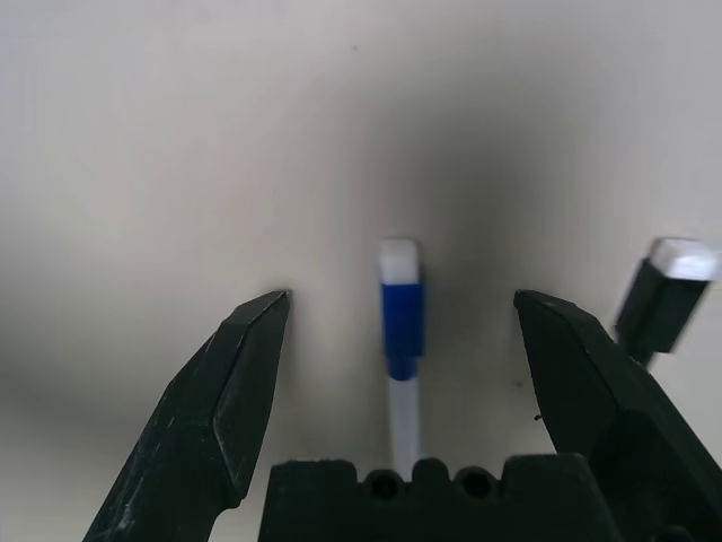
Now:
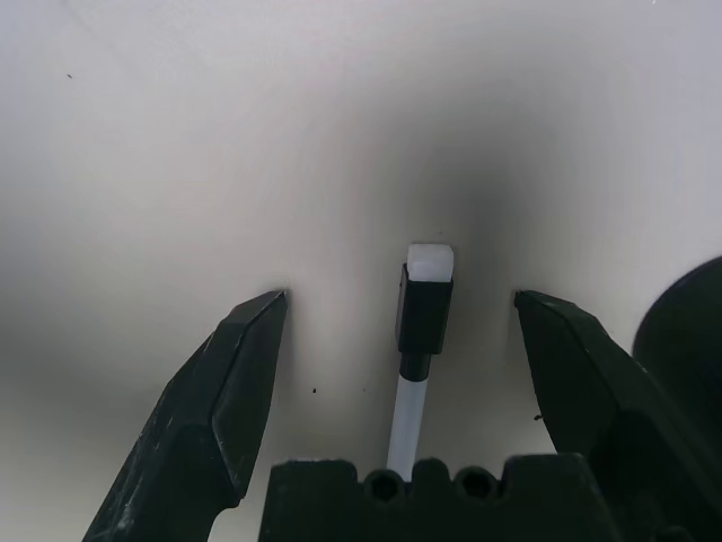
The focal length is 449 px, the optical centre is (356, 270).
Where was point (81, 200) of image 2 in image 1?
[342, 183]
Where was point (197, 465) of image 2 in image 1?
on the gripper
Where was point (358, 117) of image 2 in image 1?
[656, 113]
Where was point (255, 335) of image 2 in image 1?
on the gripper
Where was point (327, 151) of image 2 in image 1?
[613, 146]
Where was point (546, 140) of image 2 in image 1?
out of view
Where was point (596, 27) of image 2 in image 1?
out of view
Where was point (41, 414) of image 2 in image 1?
hidden
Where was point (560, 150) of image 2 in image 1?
out of view
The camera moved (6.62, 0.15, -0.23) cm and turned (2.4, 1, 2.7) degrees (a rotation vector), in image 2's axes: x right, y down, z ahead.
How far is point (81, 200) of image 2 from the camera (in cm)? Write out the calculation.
Same point in image 1: (342, 183)
Lens distortion: small
Without the rotation = (342, 183) rotated by (-2.4, -1, -2.7) degrees = (331, 203)
Disparity in x = 331 - 81 = 250 px
Pixels from centre = 331 - 356 = -25 px
Depth = (focal length * move right - pixels from centre * move ahead) / disparity = (449 * 6.62 - (-25) * (-0.23)) / 250 = (2972.38 - 5.75) / 250 = 2966.63 / 250 = 11.9 cm
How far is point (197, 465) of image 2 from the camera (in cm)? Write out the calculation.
Same point in image 1: it moves with the camera, so can't triangulate
Estimated depth ≈ 7.7 cm
